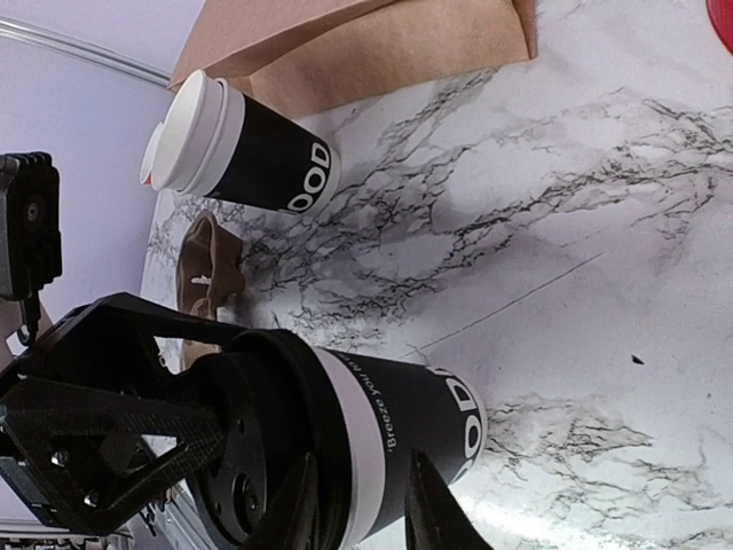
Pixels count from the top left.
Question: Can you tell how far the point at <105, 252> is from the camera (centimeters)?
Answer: The range from the camera to the point at <105, 252> is 70.2 centimeters.

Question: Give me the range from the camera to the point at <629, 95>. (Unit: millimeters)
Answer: From the viewpoint of this photo, the point at <629, 95> is 151 millimeters away.

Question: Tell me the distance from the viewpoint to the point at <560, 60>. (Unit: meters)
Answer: The point at <560, 60> is at a depth of 0.180 meters.

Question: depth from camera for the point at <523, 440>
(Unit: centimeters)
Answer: The distance from the camera to the point at <523, 440> is 16.5 centimeters.

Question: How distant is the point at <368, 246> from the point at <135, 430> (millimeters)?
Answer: Measured point to point, the point at <135, 430> and the point at <368, 246> are 189 millimeters apart.

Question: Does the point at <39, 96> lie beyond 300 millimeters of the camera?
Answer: Yes

